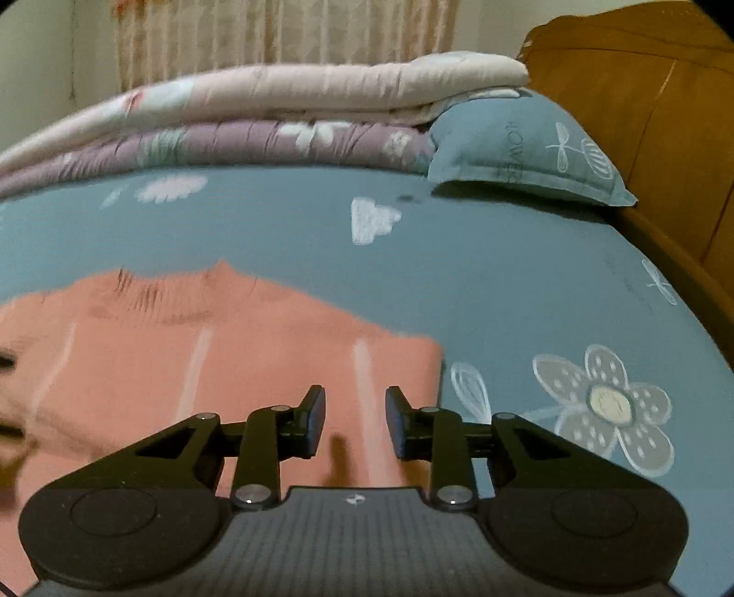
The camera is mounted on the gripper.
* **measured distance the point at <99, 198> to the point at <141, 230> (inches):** 11.1
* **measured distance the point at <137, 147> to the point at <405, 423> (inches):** 33.5
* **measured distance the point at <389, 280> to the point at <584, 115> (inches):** 31.3
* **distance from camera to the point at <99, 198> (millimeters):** 531
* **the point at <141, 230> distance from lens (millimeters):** 413
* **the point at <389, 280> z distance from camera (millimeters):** 341
